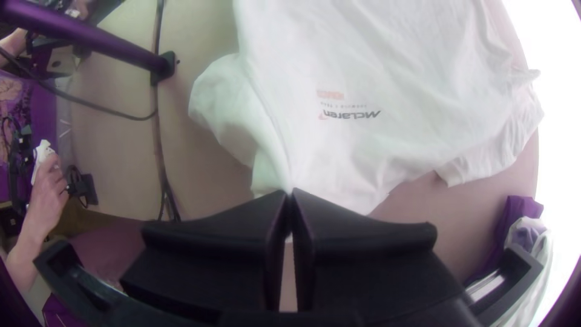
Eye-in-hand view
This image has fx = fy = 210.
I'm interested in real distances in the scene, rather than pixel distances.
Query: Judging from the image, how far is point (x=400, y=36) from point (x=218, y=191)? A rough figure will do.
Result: around 33 centimeters
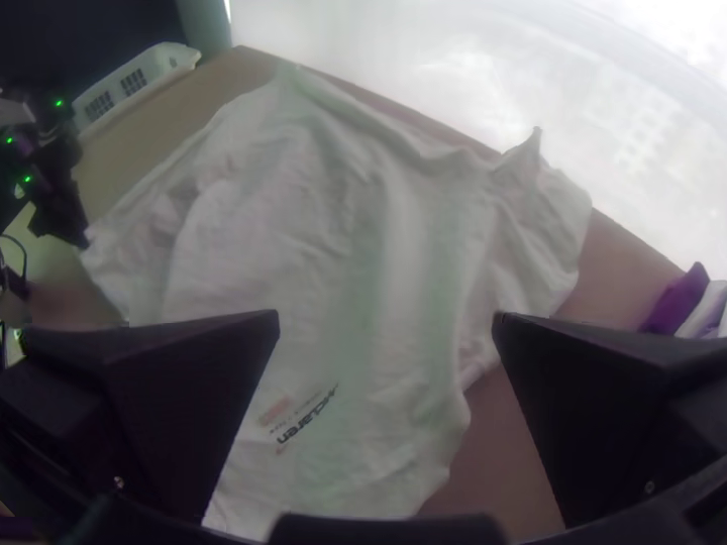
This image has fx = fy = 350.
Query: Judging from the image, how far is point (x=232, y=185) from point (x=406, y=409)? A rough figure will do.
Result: around 34 centimeters
